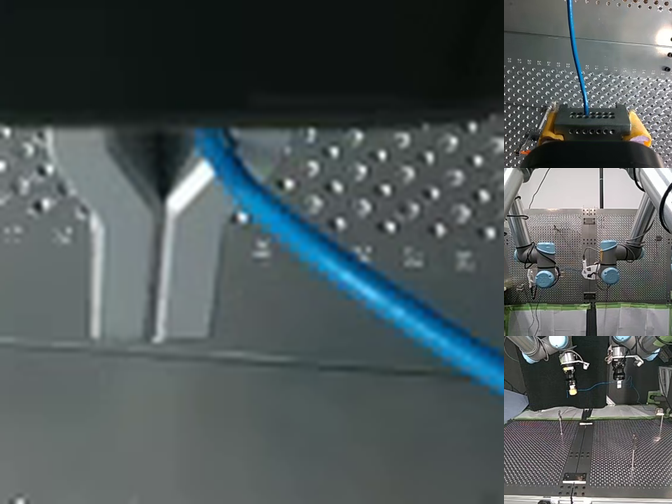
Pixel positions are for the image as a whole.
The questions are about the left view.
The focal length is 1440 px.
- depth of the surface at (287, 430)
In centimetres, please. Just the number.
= 53
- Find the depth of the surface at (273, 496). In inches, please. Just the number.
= 20
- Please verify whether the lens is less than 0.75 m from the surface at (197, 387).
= yes
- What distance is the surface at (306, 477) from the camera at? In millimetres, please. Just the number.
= 516
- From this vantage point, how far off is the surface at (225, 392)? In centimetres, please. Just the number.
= 53
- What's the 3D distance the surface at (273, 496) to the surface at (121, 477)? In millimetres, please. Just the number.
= 53
